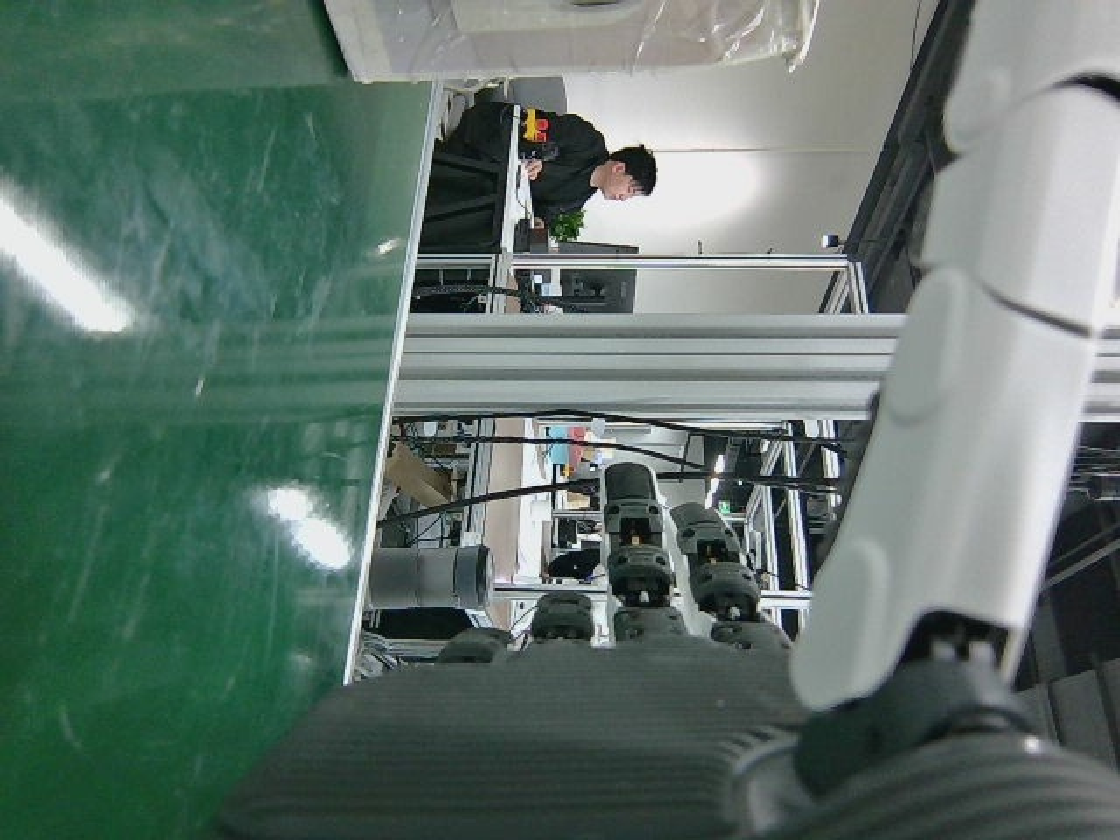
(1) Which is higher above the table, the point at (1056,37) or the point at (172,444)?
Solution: The point at (1056,37)
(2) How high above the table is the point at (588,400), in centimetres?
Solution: 7.7cm
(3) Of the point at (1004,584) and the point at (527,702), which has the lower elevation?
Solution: The point at (527,702)
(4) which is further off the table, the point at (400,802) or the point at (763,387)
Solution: The point at (763,387)
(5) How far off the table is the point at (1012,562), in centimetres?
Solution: 12.1cm
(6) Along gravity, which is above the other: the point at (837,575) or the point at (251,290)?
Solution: The point at (837,575)
